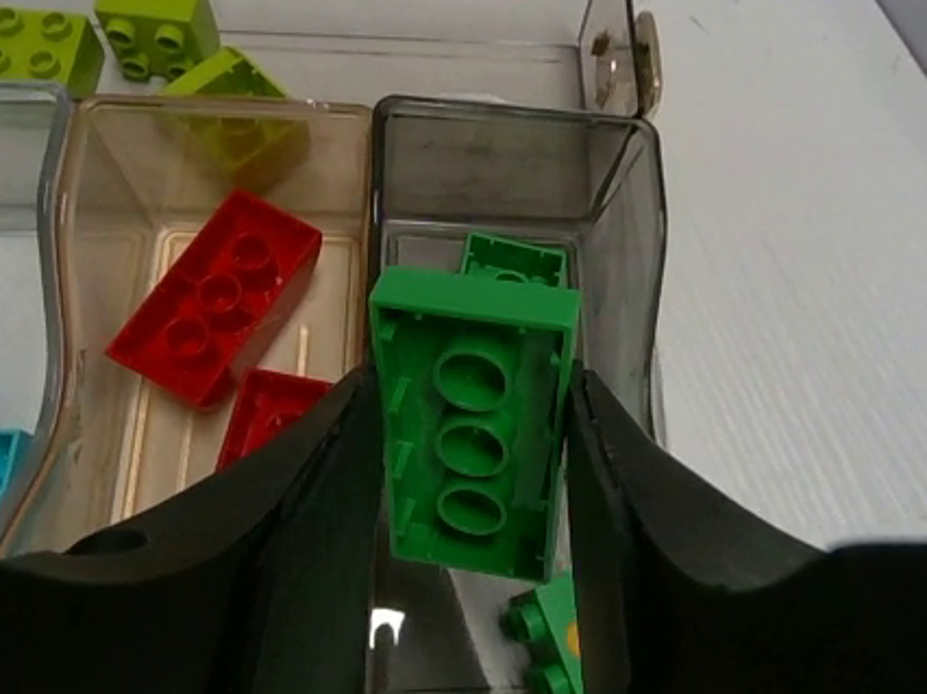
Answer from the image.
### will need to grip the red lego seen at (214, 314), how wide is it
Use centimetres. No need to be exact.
Approximately 4 centimetres.

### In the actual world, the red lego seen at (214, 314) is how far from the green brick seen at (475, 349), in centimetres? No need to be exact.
Roughly 14 centimetres in a straight line.

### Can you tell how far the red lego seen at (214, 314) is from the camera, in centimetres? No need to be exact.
Somewhere near 25 centimetres.

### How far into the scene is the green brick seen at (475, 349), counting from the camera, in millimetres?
About 132 millimetres.

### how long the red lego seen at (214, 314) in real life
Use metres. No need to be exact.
It comes to about 0.06 metres.

